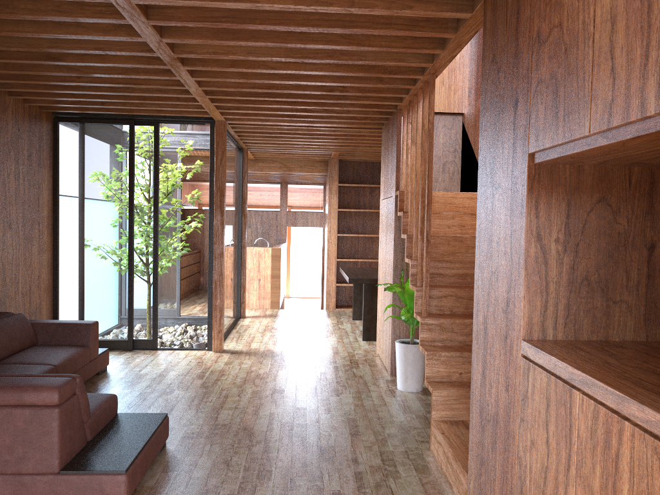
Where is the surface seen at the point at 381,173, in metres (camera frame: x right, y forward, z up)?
(0.43, 5.77, 0.78)

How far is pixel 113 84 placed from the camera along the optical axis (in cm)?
421

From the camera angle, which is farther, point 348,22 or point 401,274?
point 401,274

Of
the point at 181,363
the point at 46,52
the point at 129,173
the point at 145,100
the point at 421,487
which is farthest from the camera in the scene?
the point at 129,173

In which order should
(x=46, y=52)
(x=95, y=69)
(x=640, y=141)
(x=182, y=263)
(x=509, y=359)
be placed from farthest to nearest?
(x=182, y=263) > (x=95, y=69) > (x=46, y=52) > (x=509, y=359) > (x=640, y=141)

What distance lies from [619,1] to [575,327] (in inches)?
42.2

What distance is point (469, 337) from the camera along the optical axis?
3728mm

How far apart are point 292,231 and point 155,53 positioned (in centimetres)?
994

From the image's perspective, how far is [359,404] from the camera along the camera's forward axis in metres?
4.15

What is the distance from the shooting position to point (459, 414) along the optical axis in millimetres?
3332

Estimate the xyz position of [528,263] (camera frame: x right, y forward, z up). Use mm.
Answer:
(654, 1974, -43)

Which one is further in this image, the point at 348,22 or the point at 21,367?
the point at 21,367

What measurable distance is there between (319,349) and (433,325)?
2431 mm

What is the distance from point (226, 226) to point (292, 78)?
277cm

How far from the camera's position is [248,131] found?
21.0ft

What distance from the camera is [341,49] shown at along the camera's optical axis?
324cm

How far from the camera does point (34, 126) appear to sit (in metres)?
5.17

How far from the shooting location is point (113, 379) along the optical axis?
183 inches

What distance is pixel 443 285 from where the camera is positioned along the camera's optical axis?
4.05 metres

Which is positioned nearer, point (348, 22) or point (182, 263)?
point (348, 22)

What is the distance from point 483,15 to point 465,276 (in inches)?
76.6

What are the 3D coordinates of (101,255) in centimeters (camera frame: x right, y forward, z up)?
(-234, 563, -5)

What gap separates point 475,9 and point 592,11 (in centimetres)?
118
